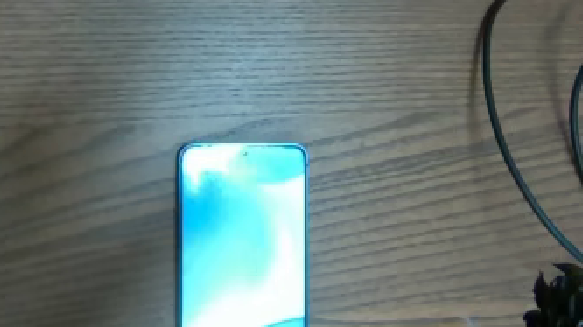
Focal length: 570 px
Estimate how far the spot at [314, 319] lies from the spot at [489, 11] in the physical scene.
~225 mm
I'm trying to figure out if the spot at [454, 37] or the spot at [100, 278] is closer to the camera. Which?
the spot at [100, 278]
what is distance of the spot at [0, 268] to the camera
~305 mm
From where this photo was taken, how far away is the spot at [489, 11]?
~376 mm
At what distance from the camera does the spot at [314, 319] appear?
~354 mm
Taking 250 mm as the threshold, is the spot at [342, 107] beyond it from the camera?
yes
